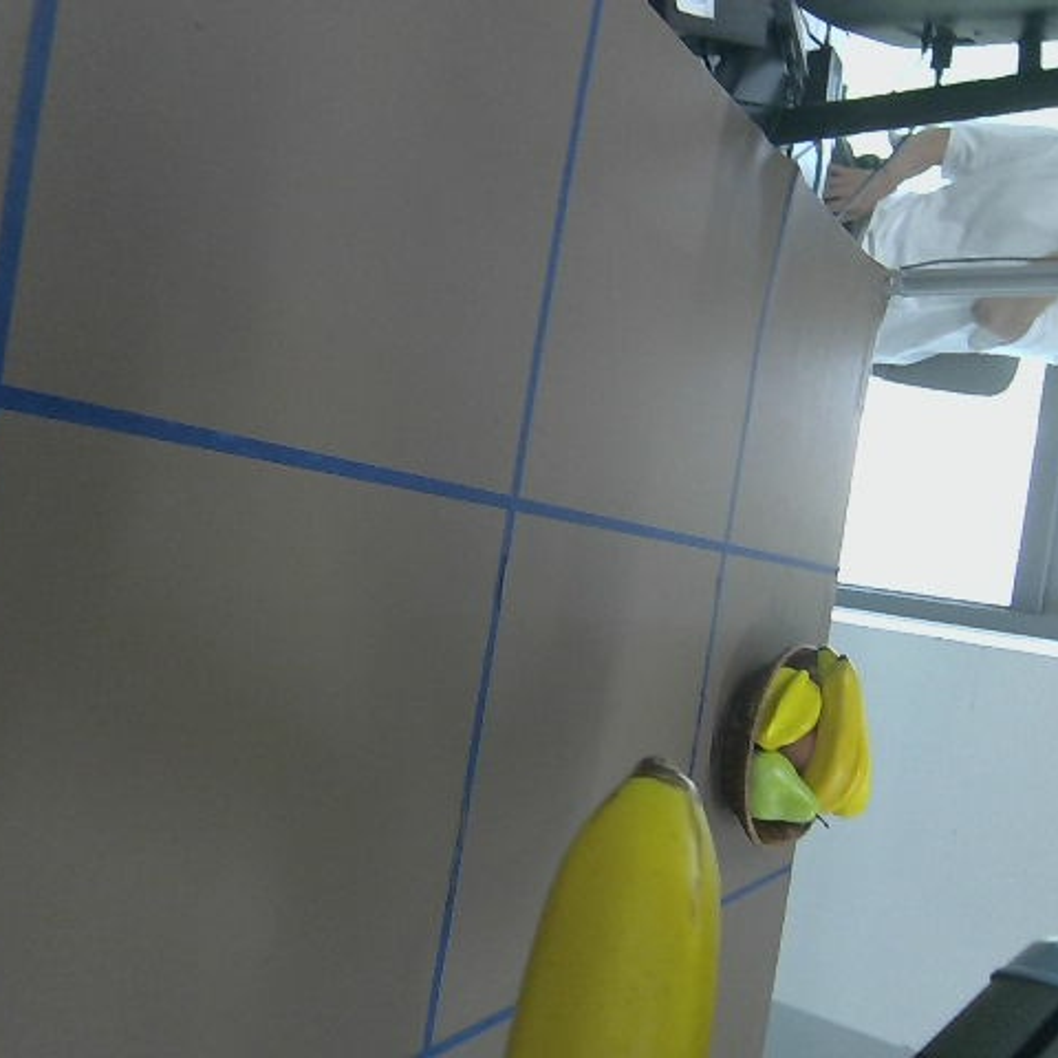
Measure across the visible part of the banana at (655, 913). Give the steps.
Real span ~ 3.6 cm
Opposite edges: (546, 905), (720, 918)
Span in the image = sqrt((720 - 546)**2 + (918 - 905)**2) = 174 px
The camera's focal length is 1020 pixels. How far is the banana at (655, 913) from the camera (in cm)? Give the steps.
Depth = focal length * real span / span in the image = 1020 * 3.6 / 174 = 21.1 cm
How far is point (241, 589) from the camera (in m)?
0.532
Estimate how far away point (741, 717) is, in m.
1.112
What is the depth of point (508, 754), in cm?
75.7
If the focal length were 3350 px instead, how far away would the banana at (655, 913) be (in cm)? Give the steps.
Depth = focal length * real span / span in the image = 3350 * 3.6 / 174 = 69.3 cm
